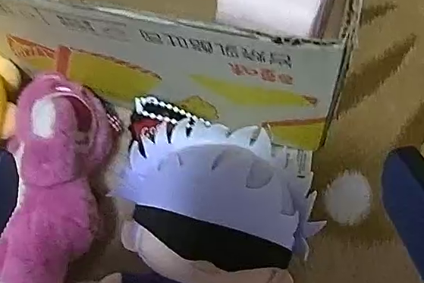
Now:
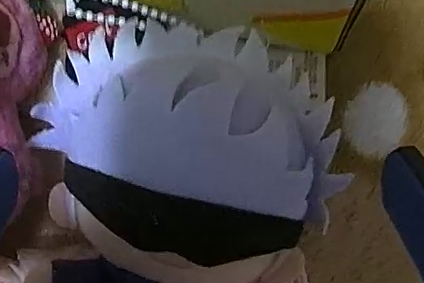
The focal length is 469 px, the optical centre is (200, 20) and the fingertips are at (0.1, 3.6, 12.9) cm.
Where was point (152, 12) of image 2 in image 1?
[193, 117]
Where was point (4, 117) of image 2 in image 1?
[83, 180]
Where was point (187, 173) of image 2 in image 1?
[218, 210]
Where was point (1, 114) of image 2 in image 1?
[82, 178]
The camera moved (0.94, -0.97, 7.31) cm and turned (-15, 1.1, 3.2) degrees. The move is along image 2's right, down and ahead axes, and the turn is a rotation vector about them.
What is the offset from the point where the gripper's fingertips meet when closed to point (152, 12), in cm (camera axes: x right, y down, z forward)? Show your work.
In image 1: (193, 117)
Lens distortion: small
Corrected for the turn = (193, 117) rotated by (15, -1.1, -3.2) degrees = (186, -7)
Shift in x = 186 - 152 = 34 px
Pixels from centre = 186 - 200 = -14 px
Depth = (focal length × move right - pixels from centre × move ahead) / shift = (469 × 0.94 - (-14) × 7.31) / 34 = (440.86 - (-102.34)) / 34 = 543.2 / 34 = 16.0 cm
Right of the camera = (x - centre x) × depth / focal length = (152 - 200) × 16.0 / 469 = -1.6 cm
Down from the camera = (y - centre y) × depth / focal length = (12 - 20) × 16.0 / 469 = -0.3 cm
Offset = (right, down, depth) - fingertips = (-1.6, -0.3, 16.0) - (0.1, 3.6, 12.9) = (-1.7, -3.9, 3.1) cm
If I closed now, would that point be between the fingertips? no
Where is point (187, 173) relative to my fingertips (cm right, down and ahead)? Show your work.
In image 1: (218, 210)
Lens distortion: too large to triangulate
Depth by eye ≈ 10.2 cm
Right of the camera ≈ -0.3 cm
Down from the camera ≈ 3.5 cm
Offset = (right, down, depth) - fingertips = (-0.3, 3.5, 10.2) - (0.1, 3.6, 12.9) = (-0.4, -0.1, -2.7) cm
If I closed now, would that point be between the fingertips? maybe
